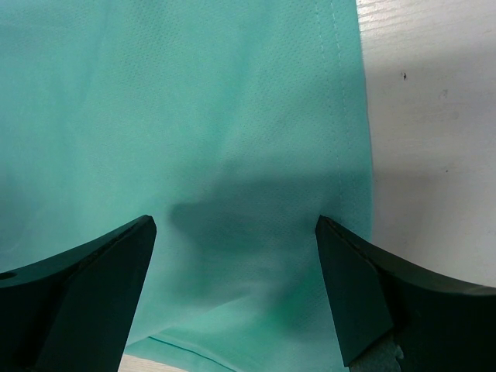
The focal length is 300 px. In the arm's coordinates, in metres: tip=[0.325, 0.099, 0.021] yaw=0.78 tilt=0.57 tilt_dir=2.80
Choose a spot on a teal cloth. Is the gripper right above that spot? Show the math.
Teal cloth: pixel (211, 118)
Going straight down, the gripper lands at: (242, 214)
Offset right in the image ≈ -0.015 m
Offset up in the image ≈ 0.049 m
Image right, in the arm's axes = (cos(yaw), sin(yaw)) = (cos(0.78), sin(0.78)) = (0.711, 0.703)
Image up, in the arm's axes = (-sin(yaw), cos(yaw)) = (-0.703, 0.711)
Move = offset right × image right + offset up × image up = -0.015 × (0.711, 0.703) + 0.049 × (-0.703, 0.711) = (-0.045, 0.024) m
New position = tip + move = (0.325, 0.099) + (-0.045, 0.024) = (0.280, 0.123) m
Distance to move = √((-0.045)² + 0.024²) = 0.051 m
Lined up (within 0.02 m)? 0.051 ≥ 0.02, so no
